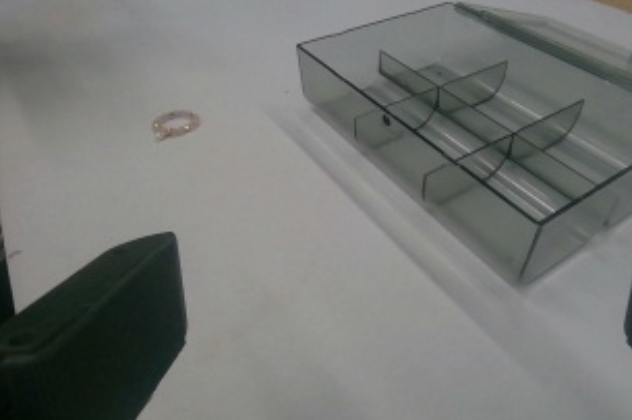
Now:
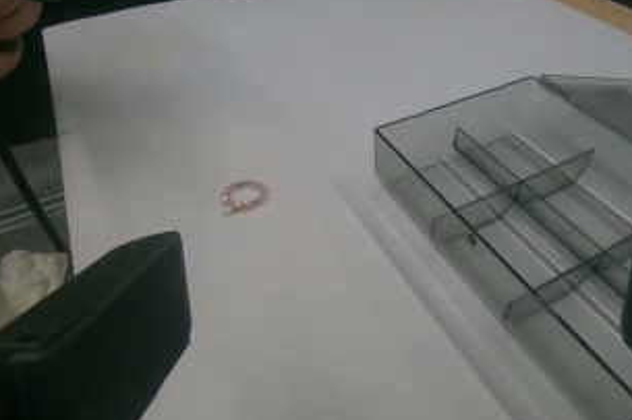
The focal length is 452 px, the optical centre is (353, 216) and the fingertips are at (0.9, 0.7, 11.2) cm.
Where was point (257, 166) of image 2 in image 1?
[189, 99]
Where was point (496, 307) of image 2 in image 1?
[417, 192]
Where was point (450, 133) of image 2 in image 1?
[375, 57]
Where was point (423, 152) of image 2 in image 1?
[350, 72]
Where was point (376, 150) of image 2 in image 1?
[300, 65]
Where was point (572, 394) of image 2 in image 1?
[487, 250]
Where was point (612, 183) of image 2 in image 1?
[530, 98]
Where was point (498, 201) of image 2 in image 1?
[421, 111]
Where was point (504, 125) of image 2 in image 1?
[427, 52]
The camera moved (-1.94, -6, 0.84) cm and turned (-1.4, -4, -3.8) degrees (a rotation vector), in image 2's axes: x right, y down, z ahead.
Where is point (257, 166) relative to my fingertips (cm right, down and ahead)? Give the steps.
Match in image 1: (189, 99)
Lens distortion: small
Corrected for the turn = (189, 99) rotated by (1.4, 4, 3.8) degrees = (231, 80)
Disparity in y = 80 − 166 = -86 px
Pixels from centre = 80 − 216 = -136 px
Depth = (focal length × move down − pixels from centre × move ahead) ÷ disparity = (452 × (-6) − (-136) × 0.84) ÷ (-86) = (-2712 − (-114.24)) ÷ (-86) = -2597.76 ÷ (-86) = 30.2 cm
Right of the camera = (x − centre x) × depth ÷ focal length = (257 − 353) × 30.2 ÷ 452 = -6.4 cm
Down from the camera = (y − centre y) × depth ÷ focal length = (166 − 216) × 30.2 ÷ 452 = -3.3 cm
Offset = (right, down, depth) − fingertips = (-6.4, -3.3, 30.2) − (0.9, 0.7, 11.2) = (-7.3, -4.0, 19.0) cm
Would the fingertips close on that exact spot? no
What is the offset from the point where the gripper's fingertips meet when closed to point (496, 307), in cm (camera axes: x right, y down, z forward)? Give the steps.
Match in image 1: (417, 192)
Lens distortion: small
Corrected for the turn = (417, 192) rotated by (1.4, 4, 3.8) degrees = (452, 186)
Disparity in y = 186 − 307 = -121 px
Pixels from centre = 186 − 216 = -30 px
Depth = (focal length × move down − pixels from centre × move ahead) ÷ disparity = (452 × (-6) − (-30) × 0.84) ÷ (-121) = (-2712 − (-25.2)) ÷ (-121) = -2686.8 ÷ (-121) = 22.2 cm
Right of the camera = (x − centre x) × depth ÷ focal length = (496 − 353) × 22.2 ÷ 452 = 7.0 cm
Down from the camera = (y − centre y) × depth ÷ focal length = (307 − 216) × 22.2 ÷ 452 = 4.5 cm
Offset = (right, down, depth) − fingertips = (7.0, 4.5, 22.2) − (0.9, 0.7, 11.2) = (6.1, 3.8, 11.0) cm
Would the fingertips close on that exact spot? no
